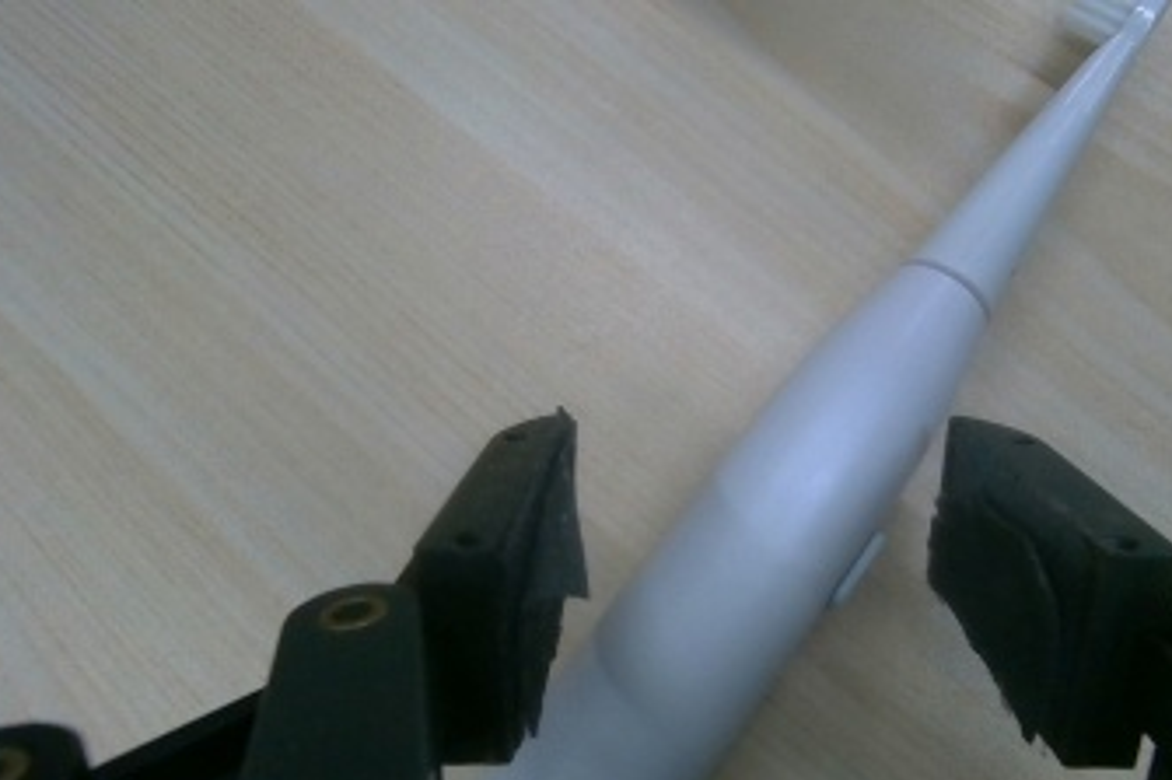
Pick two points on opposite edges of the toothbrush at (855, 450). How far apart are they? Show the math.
Physical size ≈ 2.3 cm
Opposite edges: (778, 392), (900, 485)
Apparent size = √((900 − 778)² + (485 − 392)²) = 153 px
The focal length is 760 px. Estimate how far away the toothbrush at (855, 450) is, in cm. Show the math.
Distance from the camera = focal length × physical size ÷ apparent size = 760 × 2.3 ÷ 153 = 11.4 cm
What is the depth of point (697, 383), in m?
0.132
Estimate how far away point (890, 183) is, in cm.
13.9
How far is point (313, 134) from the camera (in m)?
0.147
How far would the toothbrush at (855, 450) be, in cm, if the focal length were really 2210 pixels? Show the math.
Distance from the camera = focal length × physical size ÷ apparent size = 2210 × 2.3 ÷ 153 = 33.2 cm
